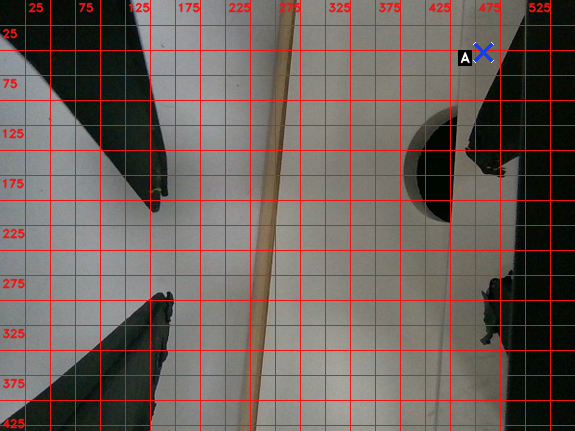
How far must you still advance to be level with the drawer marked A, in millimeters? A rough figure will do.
Something like 49 mm.

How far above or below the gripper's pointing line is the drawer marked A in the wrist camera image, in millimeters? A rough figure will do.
Approximately 53 mm up.

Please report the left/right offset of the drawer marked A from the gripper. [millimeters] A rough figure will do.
Just about 54 mm right.

